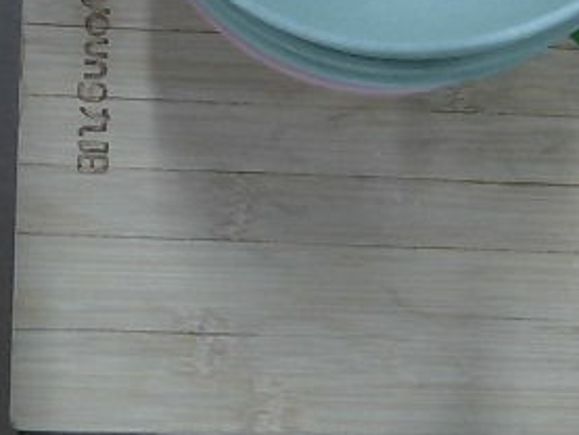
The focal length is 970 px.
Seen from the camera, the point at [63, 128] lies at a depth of 31.0 cm.
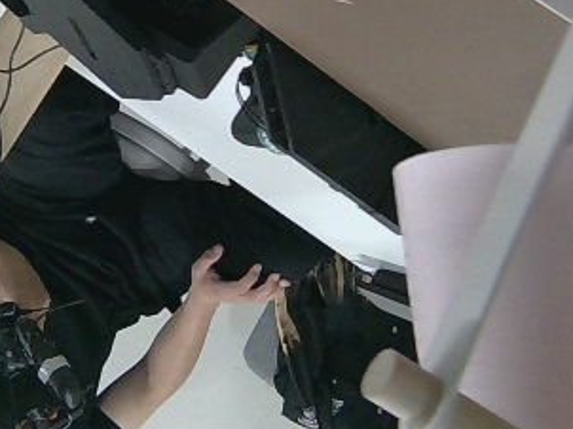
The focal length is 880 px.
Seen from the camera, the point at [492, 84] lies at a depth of 42.4 cm.
